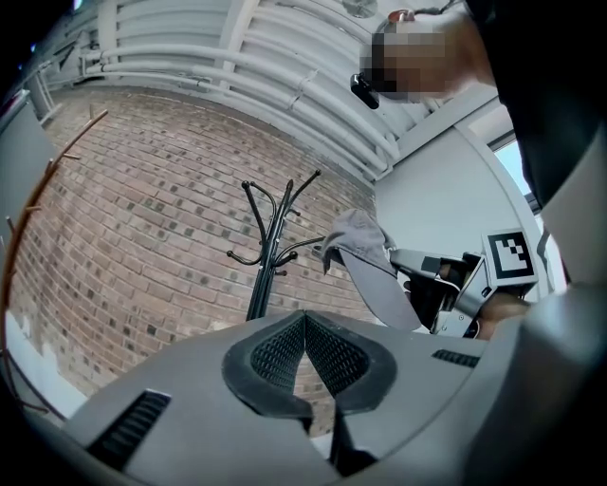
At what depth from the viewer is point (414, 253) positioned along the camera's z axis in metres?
0.169

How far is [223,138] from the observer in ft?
2.617

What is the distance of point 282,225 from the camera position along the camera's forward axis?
494 mm

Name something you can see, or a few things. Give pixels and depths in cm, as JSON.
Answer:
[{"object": "stand", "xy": [266, 252], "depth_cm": 43.0}, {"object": "cap", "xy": [365, 248], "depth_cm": 19.8}]

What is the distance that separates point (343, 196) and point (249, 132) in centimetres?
94.5

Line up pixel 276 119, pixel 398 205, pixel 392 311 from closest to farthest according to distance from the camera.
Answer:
pixel 392 311, pixel 276 119, pixel 398 205

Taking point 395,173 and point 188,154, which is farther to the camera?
point 395,173

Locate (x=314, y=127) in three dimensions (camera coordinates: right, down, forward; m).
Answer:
(0.108, -1.015, 1.074)

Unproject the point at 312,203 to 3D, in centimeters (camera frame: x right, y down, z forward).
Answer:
(7.3, -27.3, 100.2)

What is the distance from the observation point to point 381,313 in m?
0.159

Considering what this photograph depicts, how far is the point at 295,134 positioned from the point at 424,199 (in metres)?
1.293

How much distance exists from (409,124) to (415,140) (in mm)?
212

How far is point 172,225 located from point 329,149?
1.398 meters

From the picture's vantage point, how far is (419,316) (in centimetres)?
17.0

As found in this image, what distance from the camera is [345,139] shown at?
103.5cm

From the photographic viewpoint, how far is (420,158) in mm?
1103

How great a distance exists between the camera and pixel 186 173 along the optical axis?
62.5 cm

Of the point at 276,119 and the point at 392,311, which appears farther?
the point at 276,119
